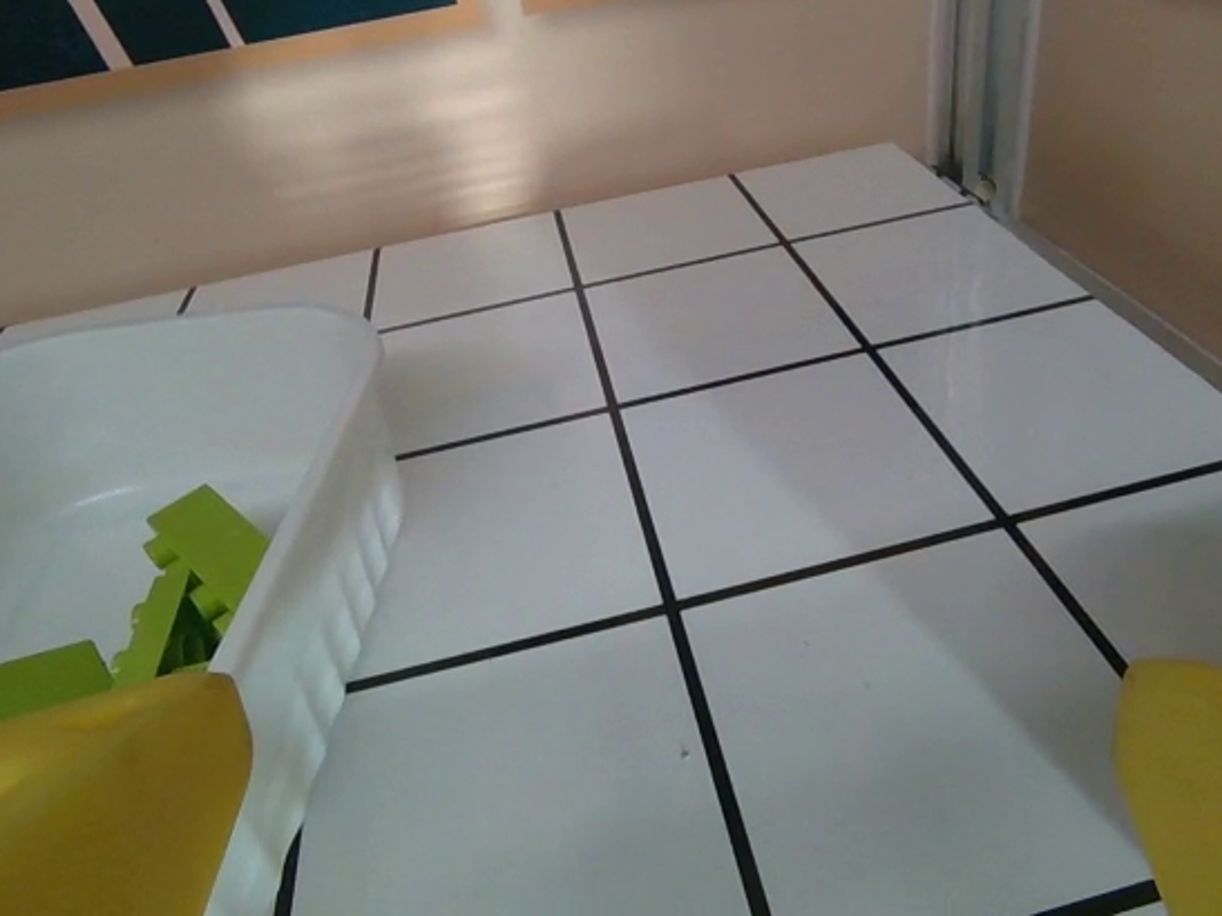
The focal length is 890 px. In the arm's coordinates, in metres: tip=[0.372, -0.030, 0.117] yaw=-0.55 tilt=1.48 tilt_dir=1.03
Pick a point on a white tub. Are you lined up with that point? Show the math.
White tub: pixel (298, 514)
Spot straight below the gripper: below the picture
Error right in the picture ≈ -0.088 m
Error up in the picture ≈ 0.090 m
Picture right, in the arm's axes = (cos(yaw), sin(yaw)) = (cos(-0.55), sin(-0.55)) = (0.853, -0.523)
Picture up, in the arm's axes = (-sin(yaw), cos(yaw)) = (0.523, 0.853)
Move = error right × picture right + error up × picture up = -0.088 × (0.853, -0.523) + 0.090 × (0.523, 0.853) = (-0.028, 0.123) m
Target = tip + move = (0.372, -0.030) + (-0.028, 0.123) = (0.344, 0.093) m
Distance to move = √((-0.028)² + 0.123²) = 0.126 m
Lined up (within 0.02 m)? 0.126 ≥ 0.02, so no
